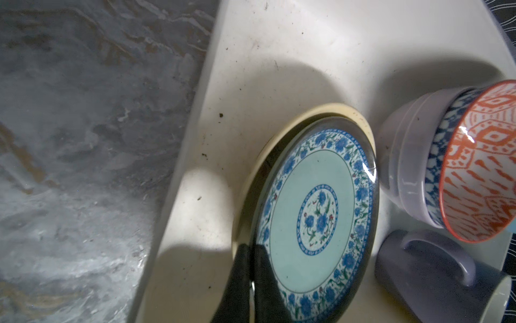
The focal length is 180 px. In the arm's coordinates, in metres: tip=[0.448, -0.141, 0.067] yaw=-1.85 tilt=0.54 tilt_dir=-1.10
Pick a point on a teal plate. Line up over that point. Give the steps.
Teal plate: pixel (316, 213)
Spot straight below the gripper: (225, 214)
Gap right in the picture ≈ 0.073 m
Gap up in the picture ≈ -0.004 m
Picture right, in the arm's axes = (cos(yaw), sin(yaw)) = (cos(-1.85), sin(-1.85)) = (-0.276, -0.961)
Picture up, in the arm's axes = (-sin(yaw), cos(yaw)) = (0.961, -0.276)
Move = gap right × picture right + gap up × picture up = 0.073 × (-0.276, -0.961) + (-0.004) × (0.961, -0.276) = (-0.024, -0.069) m
New position = tip + move = (0.448, -0.141) + (-0.024, -0.069) = (0.424, -0.210) m
Length of the move = √((-0.024)² + (-0.069)²) = 0.073 m
Lined up before moving (within 0.02 m)? 0.073 ≥ 0.02, so no
